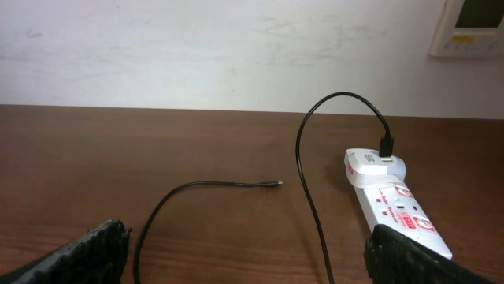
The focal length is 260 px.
Operator: How far forward along the tool axis does the white adapter at pixel (375, 173) sit relative to the gripper's fingertips? [centimetres] Format: JSON
Robot: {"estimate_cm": 21.1}
Operator: can u tell if the white adapter at pixel (375, 173) is left or right of gripper
Format: JSON
Robot: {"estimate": "right"}
